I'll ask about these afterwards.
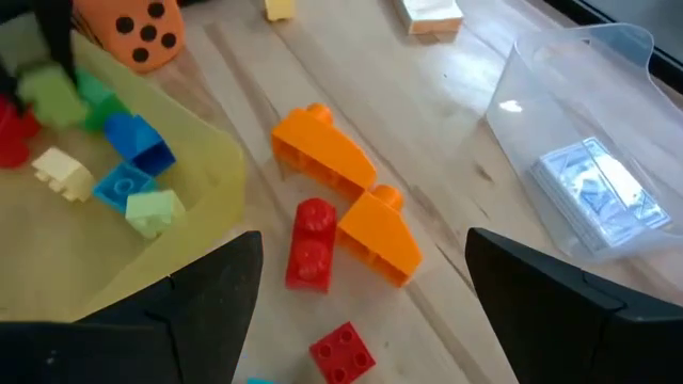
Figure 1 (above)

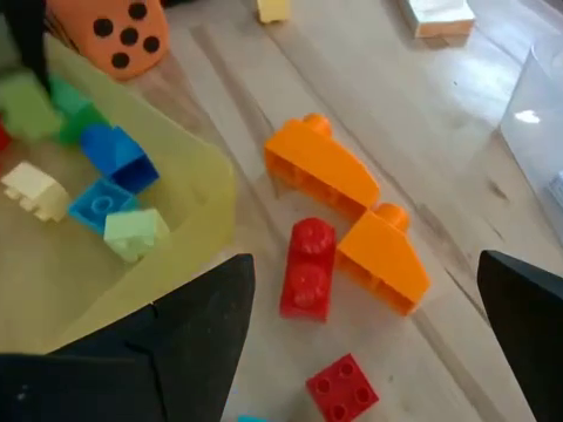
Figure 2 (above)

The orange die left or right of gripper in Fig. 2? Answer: left
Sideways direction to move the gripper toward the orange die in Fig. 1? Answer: left
